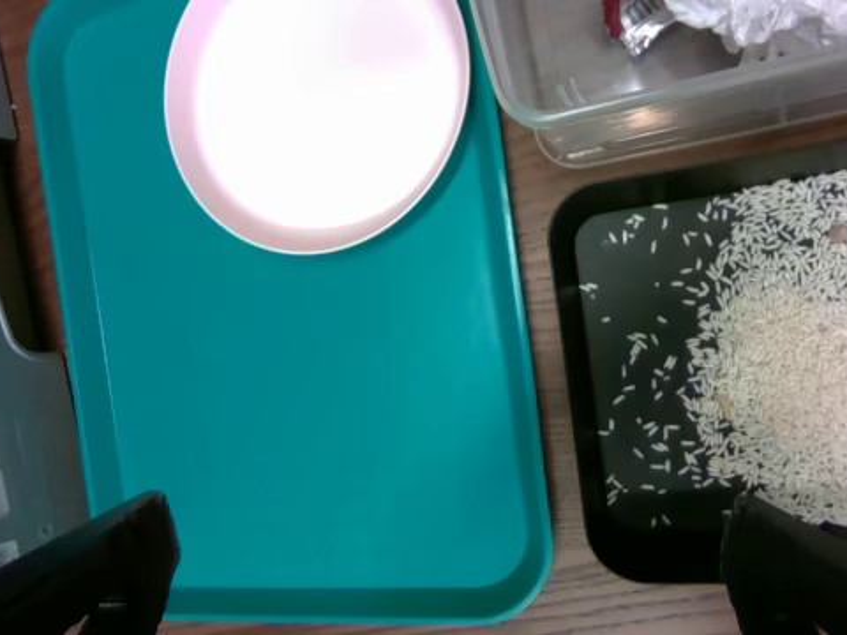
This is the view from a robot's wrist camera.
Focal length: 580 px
Prompt: For this image, determine the depth of the teal tray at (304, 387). (in cm)
Response: 34.8

Prompt: Which way, and how far, should the hand shift sideways to be centered on the teal tray, in cm? Positive means right.
Response: -8.8

